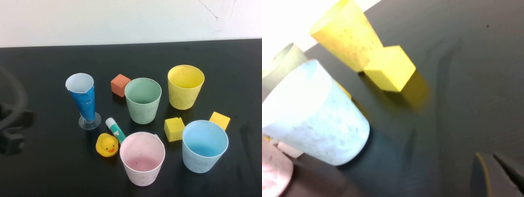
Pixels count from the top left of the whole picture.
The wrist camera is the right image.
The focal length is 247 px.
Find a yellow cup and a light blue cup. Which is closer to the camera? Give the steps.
Yellow cup: pixel (346, 35), depth ~ 31.1 cm
Light blue cup: pixel (315, 115), depth ~ 19.3 cm
Comparison: 19.3 < 31.1
Closer: light blue cup
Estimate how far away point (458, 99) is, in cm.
20.2
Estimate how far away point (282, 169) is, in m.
0.28
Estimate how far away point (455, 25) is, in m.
0.28
